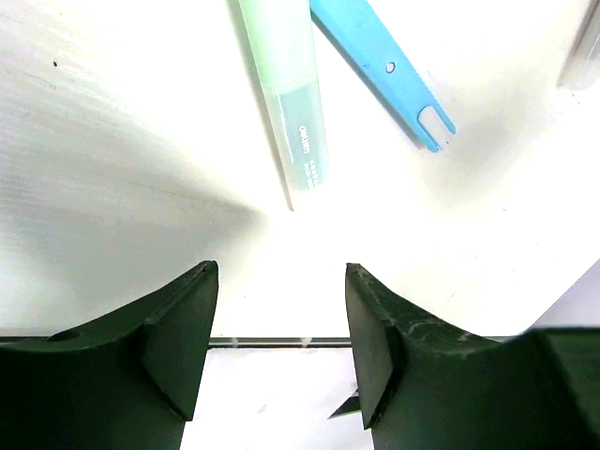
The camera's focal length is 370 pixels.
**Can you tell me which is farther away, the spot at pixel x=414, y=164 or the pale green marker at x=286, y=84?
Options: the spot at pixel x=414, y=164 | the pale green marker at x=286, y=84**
the spot at pixel x=414, y=164

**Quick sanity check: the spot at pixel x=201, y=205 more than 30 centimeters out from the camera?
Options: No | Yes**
No

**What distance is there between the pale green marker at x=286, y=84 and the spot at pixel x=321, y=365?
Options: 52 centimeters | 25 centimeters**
25 centimeters

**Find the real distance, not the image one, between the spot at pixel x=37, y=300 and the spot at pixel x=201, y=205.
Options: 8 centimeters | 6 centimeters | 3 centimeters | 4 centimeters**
8 centimeters

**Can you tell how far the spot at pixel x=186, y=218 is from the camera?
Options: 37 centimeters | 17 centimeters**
17 centimeters

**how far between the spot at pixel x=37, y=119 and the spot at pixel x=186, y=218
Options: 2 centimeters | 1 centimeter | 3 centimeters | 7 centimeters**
7 centimeters

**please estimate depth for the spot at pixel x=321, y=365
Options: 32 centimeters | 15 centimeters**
32 centimeters

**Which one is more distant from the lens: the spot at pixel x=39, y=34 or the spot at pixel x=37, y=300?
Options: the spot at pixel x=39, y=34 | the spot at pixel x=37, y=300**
the spot at pixel x=37, y=300

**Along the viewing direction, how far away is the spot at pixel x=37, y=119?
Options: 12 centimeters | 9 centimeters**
12 centimeters

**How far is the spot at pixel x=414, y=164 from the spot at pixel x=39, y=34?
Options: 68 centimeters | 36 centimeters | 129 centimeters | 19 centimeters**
19 centimeters

